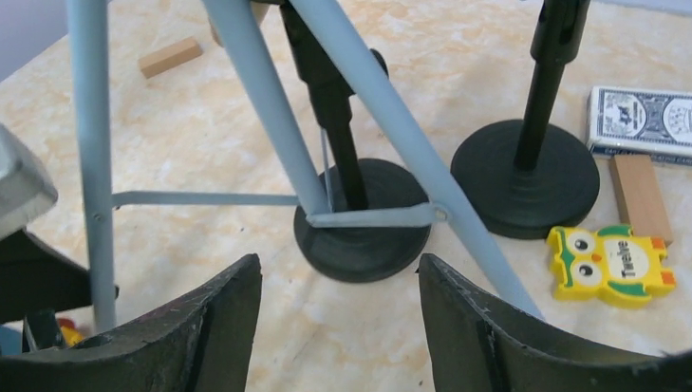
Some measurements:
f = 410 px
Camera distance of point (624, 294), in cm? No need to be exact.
I'd estimate 25 cm.
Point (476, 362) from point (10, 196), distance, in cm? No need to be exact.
I get 17 cm.
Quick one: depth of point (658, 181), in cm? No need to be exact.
That's 31 cm.
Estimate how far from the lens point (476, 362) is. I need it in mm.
I'd say 84 mm.
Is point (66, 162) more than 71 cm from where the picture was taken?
No
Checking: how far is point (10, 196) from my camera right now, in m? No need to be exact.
The depth is 0.15 m.
